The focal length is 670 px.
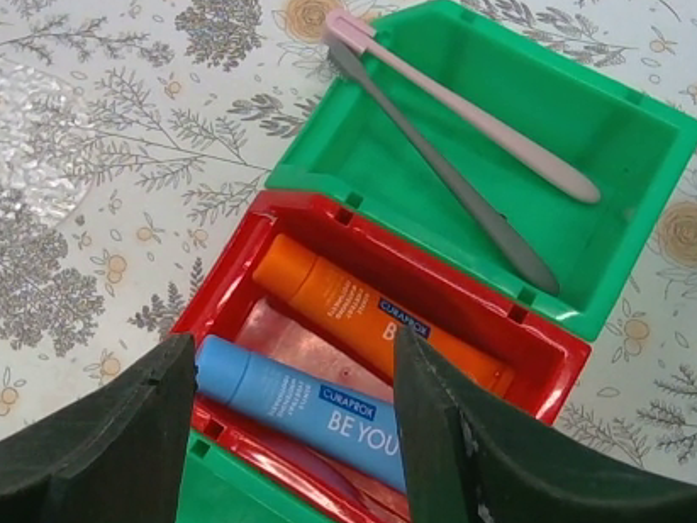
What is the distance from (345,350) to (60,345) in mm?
164

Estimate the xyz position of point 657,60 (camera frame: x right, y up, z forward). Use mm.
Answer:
(188, 123, 419)

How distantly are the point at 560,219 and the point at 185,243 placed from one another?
0.713 ft

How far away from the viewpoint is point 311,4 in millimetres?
428

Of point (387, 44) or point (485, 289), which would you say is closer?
point (485, 289)

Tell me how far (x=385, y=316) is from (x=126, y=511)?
25.3cm

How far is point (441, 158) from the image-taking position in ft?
1.20

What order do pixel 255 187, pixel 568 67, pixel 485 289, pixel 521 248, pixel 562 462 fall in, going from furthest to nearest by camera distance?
pixel 255 187 → pixel 521 248 → pixel 568 67 → pixel 485 289 → pixel 562 462

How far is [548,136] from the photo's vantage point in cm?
38.1

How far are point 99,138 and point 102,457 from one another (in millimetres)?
362

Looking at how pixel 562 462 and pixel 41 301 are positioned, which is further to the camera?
pixel 41 301

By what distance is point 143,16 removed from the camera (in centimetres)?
42.6

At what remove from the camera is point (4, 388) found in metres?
0.37

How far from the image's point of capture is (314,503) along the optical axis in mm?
279

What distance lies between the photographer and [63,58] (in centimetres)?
41.8

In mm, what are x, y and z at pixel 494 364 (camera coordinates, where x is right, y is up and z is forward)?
(77, -55, 360)

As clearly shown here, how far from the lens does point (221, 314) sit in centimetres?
33.7

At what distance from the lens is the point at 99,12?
427 millimetres

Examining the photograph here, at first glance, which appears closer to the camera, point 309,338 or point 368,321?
point 368,321

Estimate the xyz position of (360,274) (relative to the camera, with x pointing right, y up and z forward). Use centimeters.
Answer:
(0.6, -0.7, 34.4)

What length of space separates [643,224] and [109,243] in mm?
286

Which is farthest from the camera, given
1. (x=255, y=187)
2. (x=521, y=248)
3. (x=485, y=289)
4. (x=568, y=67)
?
(x=255, y=187)

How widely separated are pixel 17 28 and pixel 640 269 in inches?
16.36
